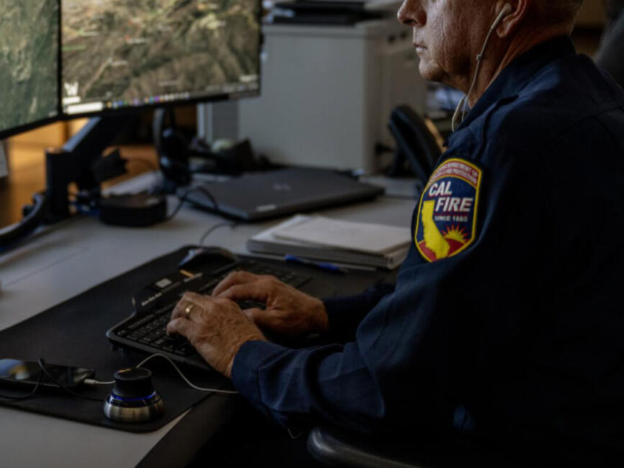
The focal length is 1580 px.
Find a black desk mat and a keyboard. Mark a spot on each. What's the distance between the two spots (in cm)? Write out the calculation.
Black desk mat: pixel (97, 352), depth ≈ 239.5 cm
Keyboard: pixel (167, 299), depth ≈ 252.7 cm
Difference in the image plane ≈ 12.4 cm
Depth difference = 252.7 − 239.5 = 13.2 cm
Distance = √(difference in the image plane² + depth difference²) = √(12.4² + 13.2²) = 18.1 cm
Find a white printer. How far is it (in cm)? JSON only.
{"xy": [326, 82], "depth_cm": 366.8}
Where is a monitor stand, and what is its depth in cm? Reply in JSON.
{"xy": [33, 218], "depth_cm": 301.4}
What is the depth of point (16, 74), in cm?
292.7
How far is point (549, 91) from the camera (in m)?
2.101
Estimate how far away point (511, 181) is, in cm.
201.7
